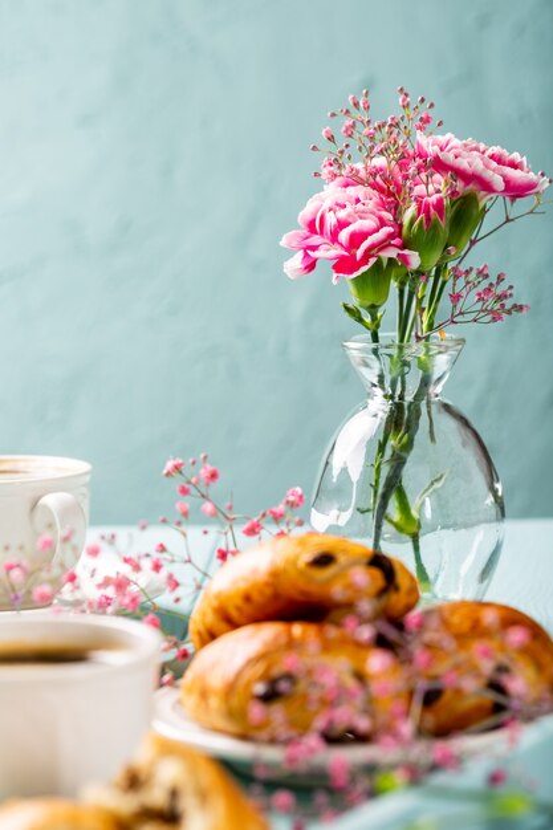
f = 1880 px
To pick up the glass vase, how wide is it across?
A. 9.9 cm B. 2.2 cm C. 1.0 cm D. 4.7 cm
A.
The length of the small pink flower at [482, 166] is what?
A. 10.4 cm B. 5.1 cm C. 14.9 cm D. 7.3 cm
D.
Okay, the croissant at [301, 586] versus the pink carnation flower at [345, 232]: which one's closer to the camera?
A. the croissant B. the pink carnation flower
A.
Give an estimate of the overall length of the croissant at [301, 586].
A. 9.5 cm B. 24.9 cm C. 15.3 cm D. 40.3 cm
A.
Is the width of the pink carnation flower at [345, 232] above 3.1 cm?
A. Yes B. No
A.
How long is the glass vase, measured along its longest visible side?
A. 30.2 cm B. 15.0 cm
B.
